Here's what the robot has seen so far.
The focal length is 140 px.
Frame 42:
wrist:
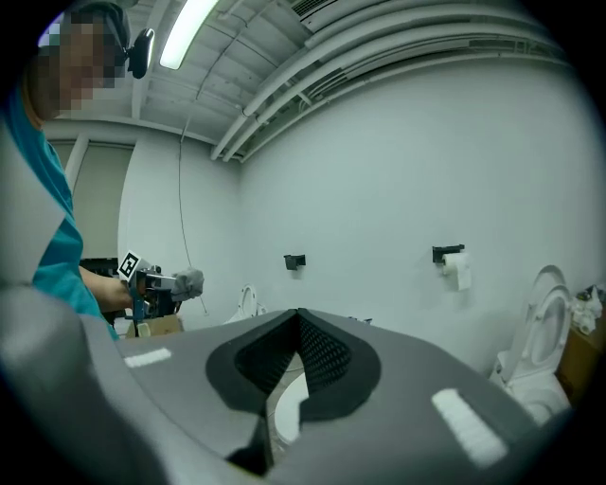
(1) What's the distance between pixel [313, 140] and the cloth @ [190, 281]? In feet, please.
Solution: 4.7 ft.
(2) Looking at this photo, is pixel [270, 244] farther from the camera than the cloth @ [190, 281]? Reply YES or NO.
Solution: YES.
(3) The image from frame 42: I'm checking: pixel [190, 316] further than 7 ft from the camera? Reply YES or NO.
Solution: NO.
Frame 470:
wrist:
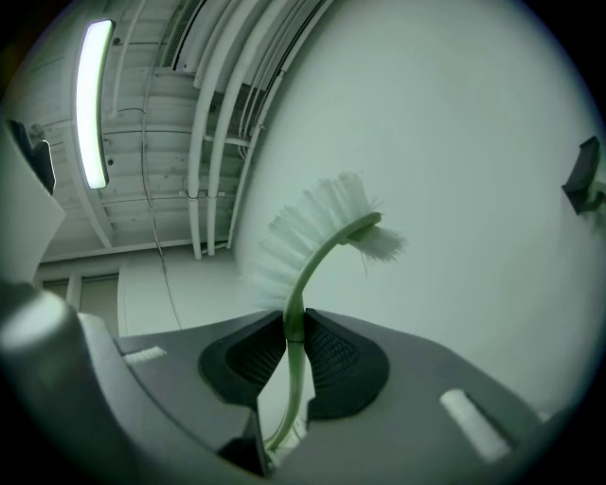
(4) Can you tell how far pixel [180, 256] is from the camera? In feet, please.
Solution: 4.9 ft.
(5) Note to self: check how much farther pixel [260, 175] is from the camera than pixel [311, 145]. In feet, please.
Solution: 1.3 ft.
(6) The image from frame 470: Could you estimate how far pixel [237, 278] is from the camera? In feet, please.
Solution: 5.5 ft.
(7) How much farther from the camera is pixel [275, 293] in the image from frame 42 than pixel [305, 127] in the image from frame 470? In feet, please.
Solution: 2.9 ft.
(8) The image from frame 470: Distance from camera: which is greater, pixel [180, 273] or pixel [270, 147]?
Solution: Pixel [180, 273].
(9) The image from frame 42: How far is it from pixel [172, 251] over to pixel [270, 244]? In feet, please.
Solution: 3.8 ft.
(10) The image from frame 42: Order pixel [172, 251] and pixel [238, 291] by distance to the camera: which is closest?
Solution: Pixel [172, 251].
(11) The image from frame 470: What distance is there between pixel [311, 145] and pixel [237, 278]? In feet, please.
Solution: 5.5 ft.
